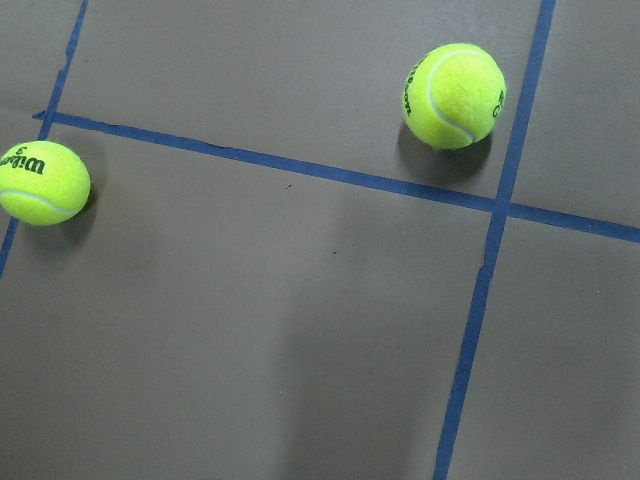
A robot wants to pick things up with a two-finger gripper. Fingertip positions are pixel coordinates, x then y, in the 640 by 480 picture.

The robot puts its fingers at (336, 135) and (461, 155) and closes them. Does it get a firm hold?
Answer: No

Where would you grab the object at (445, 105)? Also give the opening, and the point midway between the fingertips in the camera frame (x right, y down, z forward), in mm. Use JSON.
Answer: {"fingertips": [[389, 95], [519, 109]], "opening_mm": 87, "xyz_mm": [90, -92, 313]}

